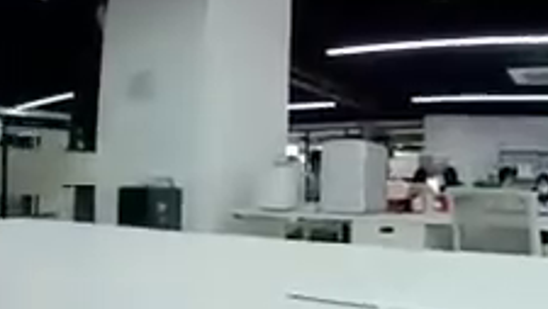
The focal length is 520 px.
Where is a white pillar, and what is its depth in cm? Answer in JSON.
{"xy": [198, 27], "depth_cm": 334.9}
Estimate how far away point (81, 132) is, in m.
4.087
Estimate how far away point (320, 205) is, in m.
3.006
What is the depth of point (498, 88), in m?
5.183
